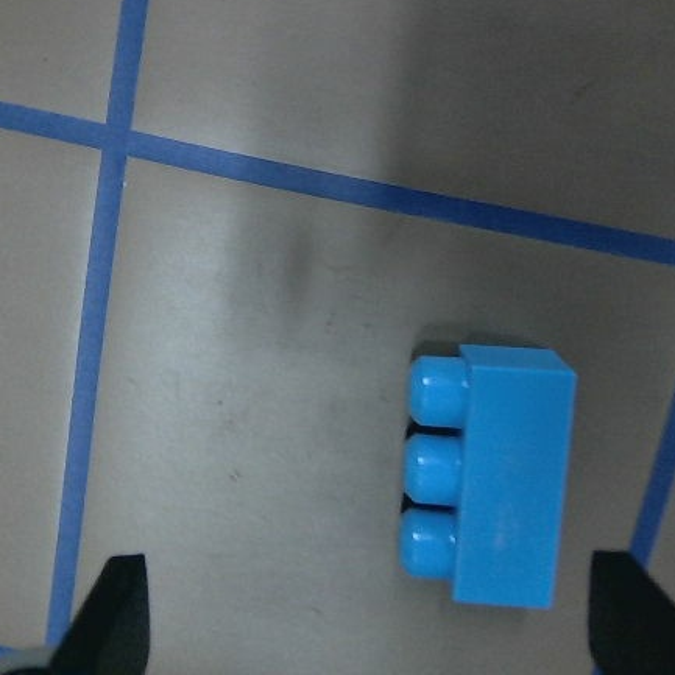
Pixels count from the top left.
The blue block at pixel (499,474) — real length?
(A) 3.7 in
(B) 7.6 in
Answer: (A) 3.7 in
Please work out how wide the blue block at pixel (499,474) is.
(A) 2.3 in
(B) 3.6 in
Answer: (A) 2.3 in
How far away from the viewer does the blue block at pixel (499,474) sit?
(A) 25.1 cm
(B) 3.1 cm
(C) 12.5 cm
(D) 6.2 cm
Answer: (A) 25.1 cm
